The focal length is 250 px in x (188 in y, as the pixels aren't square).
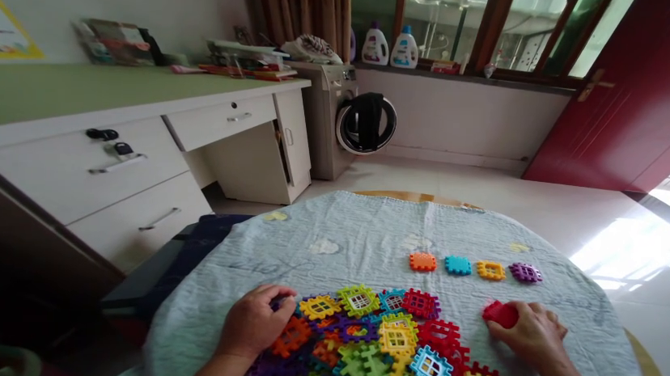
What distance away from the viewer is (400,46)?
176.5 cm

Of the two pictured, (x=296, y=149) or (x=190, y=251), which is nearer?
(x=190, y=251)

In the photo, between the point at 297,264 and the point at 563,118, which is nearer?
the point at 297,264

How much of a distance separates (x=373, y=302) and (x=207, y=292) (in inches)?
10.72

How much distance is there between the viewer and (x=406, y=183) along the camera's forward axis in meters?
1.741

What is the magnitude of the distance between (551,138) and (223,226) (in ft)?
7.414

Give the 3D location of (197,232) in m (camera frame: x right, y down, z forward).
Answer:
(-0.291, 0.135, 0.651)

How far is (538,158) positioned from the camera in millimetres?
1809

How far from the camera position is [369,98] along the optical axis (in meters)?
1.545

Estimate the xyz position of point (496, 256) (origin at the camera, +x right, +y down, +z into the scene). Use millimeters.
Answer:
(371, 211, 493)

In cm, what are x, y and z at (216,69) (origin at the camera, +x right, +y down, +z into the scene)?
(-42.1, -59.5, 118.9)

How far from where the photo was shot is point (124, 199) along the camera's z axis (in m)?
0.677

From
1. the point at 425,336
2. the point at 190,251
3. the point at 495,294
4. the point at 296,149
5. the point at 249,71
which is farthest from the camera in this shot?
the point at 296,149

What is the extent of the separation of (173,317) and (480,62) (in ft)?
7.546

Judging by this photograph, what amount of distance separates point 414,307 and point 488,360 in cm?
14.3

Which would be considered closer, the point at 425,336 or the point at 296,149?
the point at 425,336

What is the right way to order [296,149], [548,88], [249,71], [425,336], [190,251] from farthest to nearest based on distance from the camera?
[548,88], [296,149], [249,71], [190,251], [425,336]

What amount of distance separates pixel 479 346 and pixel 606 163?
2.603 meters

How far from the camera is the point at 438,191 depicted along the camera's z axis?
1.706 metres

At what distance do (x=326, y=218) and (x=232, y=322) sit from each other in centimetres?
34.6

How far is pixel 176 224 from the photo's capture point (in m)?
0.795

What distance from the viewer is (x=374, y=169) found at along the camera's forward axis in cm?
199.2

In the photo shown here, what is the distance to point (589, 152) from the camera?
1647 millimetres
